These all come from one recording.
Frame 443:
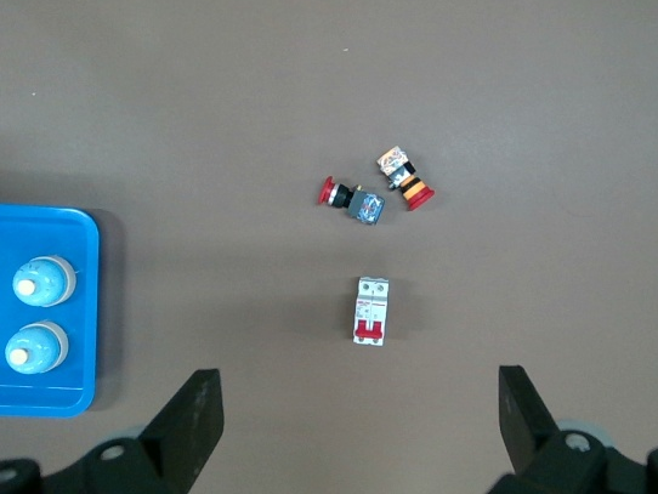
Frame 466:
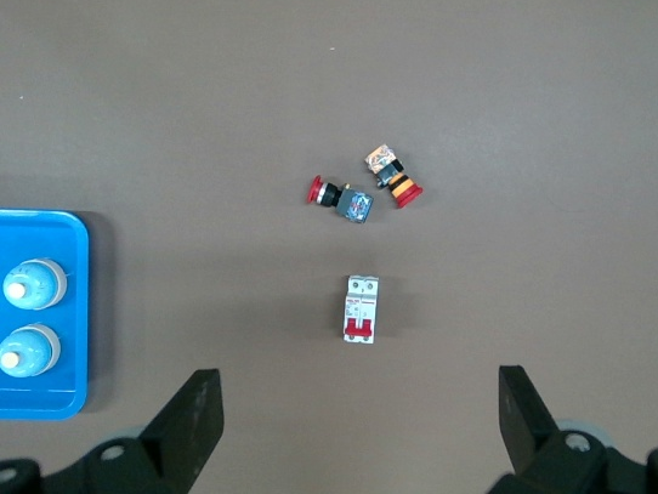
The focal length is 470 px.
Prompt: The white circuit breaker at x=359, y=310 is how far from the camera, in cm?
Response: By my estimate, the white circuit breaker at x=359, y=310 is 54.3 cm from the camera.

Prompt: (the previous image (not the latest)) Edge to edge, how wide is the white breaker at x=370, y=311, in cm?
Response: The breadth of the white breaker at x=370, y=311 is about 3.6 cm.

